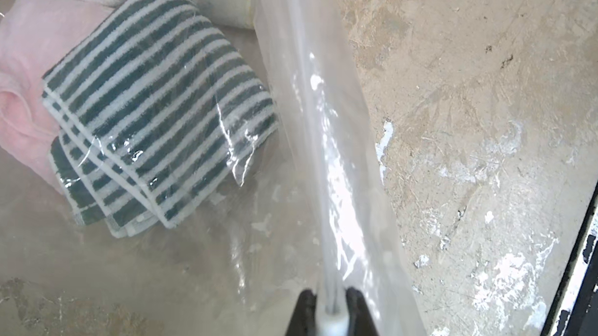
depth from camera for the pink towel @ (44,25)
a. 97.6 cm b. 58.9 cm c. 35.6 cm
c
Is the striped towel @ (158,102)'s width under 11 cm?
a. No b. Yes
a
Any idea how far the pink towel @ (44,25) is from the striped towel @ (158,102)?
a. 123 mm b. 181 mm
b
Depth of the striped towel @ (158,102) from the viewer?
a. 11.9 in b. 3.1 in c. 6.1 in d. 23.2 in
a
